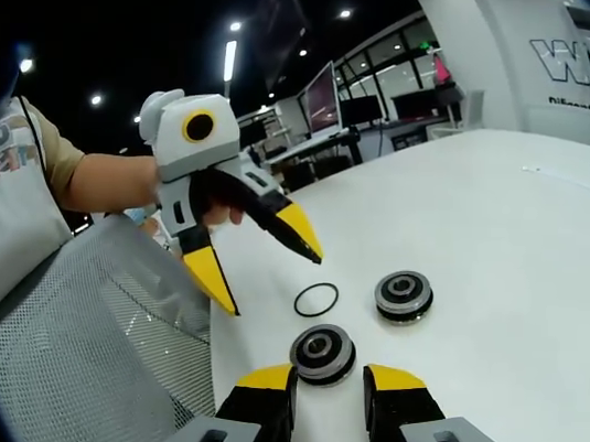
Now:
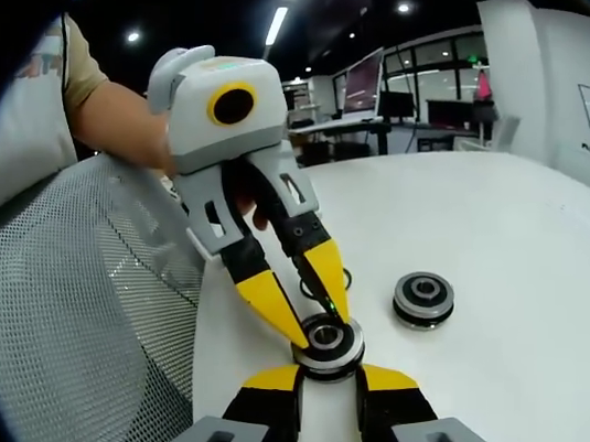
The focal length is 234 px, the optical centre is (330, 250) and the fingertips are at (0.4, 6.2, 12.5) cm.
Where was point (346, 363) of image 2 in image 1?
[338, 366]
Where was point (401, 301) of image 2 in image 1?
[381, 302]
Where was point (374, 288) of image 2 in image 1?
[359, 296]
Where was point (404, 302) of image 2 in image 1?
[383, 303]
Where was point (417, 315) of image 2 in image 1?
[398, 312]
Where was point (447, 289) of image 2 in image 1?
[422, 282]
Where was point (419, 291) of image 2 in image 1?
[396, 290]
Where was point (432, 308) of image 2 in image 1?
[411, 302]
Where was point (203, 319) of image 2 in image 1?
[217, 353]
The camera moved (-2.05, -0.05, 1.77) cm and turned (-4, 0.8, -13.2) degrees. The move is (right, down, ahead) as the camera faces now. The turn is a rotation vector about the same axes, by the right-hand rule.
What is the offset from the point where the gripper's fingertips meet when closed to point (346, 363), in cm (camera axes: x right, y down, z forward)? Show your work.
Same point in image 1: (338, 366)
Lens distortion: too large to triangulate
Estimated depth ≈ 11.2 cm
Right of the camera ≈ 0.9 cm
Down from the camera ≈ 5.9 cm
From the fingertips = (right, down, depth) - fingertips = (0.9, 5.9, 11.2) - (0.4, 6.2, 12.5) = (0.5, -0.3, -1.3) cm
Between the fingers? yes
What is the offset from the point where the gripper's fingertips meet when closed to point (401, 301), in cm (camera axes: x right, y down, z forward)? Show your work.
Same point in image 1: (381, 302)
Lens distortion: too large to triangulate
Estimated depth ≈ 14.2 cm
Right of the camera ≈ 4.6 cm
Down from the camera ≈ 3.2 cm
From the fingertips = (right, down, depth) - fingertips = (4.6, 3.2, 14.2) - (0.4, 6.2, 12.5) = (4.2, -3.0, 1.7) cm
Between the fingers? no
